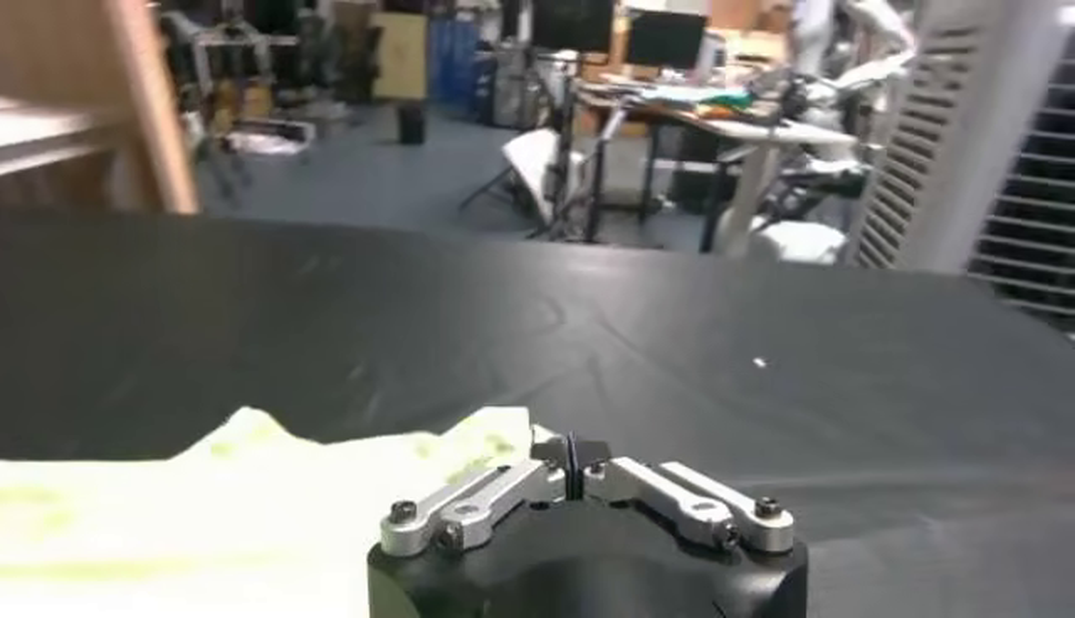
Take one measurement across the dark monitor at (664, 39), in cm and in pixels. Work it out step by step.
True size: about 45.6 cm
Endpoints: (628, 35), (700, 43)
Apparent size = sqrt((700 - 628)^2 + (43 - 35)^2) = 72 px
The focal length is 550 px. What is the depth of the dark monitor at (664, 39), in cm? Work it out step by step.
Distance = focal length * true size / apparent size = 550 * 45.6 / 72 = 348.3 cm
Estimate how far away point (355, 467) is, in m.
0.239
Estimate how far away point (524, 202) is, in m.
3.399
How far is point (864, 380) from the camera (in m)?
0.336
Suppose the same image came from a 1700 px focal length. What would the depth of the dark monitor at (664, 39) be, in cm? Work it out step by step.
Distance = focal length * true size / apparent size = 1700 * 45.6 / 72 = 1076.7 cm
